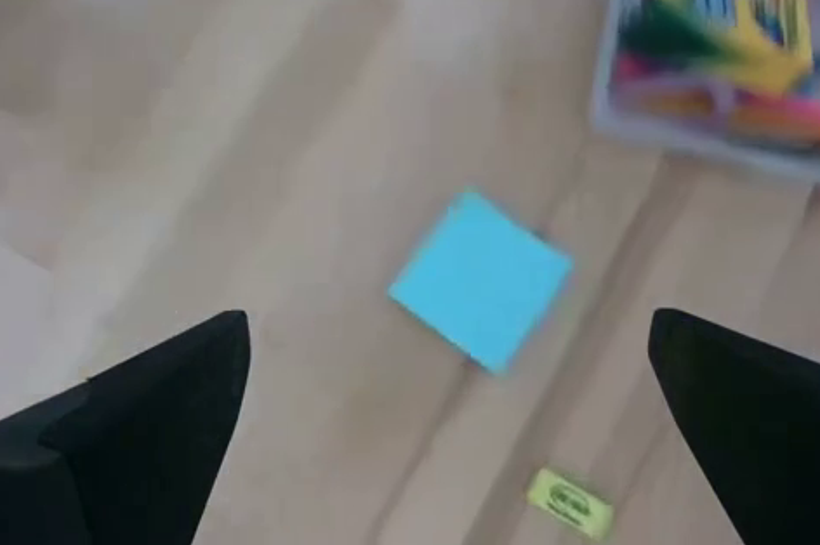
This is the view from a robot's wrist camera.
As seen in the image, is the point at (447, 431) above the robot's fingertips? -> no
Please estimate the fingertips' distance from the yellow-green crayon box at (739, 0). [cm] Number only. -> 32.9
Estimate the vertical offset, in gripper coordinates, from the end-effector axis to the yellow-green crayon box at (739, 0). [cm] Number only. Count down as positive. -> -7.6
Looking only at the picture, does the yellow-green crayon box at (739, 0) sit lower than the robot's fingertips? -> no
